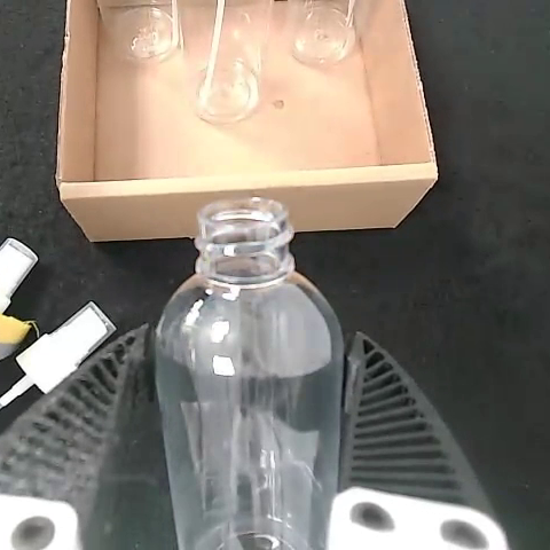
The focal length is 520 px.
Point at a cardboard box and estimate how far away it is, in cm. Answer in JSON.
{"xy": [335, 143], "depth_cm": 28.5}
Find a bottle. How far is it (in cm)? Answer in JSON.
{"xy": [251, 344], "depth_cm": 11.1}
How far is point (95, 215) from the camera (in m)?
0.244
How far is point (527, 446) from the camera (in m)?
0.235
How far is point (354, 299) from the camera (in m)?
0.261
